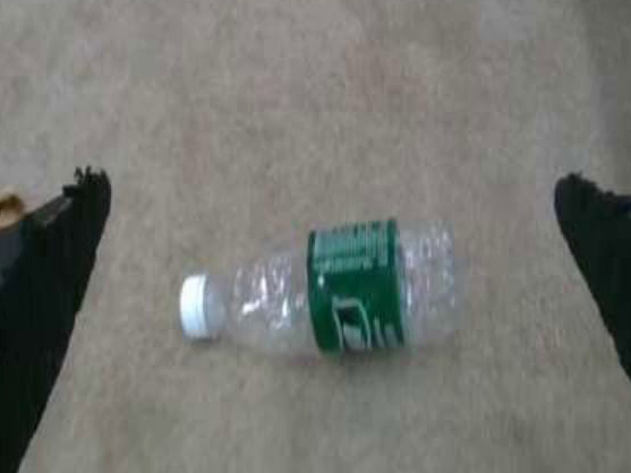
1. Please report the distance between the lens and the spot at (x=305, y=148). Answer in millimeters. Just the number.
469
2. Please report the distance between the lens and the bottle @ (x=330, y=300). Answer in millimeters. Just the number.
326
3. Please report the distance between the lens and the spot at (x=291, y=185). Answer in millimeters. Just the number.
449
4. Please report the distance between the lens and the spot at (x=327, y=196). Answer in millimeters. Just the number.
440
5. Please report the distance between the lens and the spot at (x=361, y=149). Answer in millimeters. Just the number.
464
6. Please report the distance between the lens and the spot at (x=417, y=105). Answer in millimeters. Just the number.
486
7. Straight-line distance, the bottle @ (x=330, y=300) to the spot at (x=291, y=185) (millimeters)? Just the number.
140
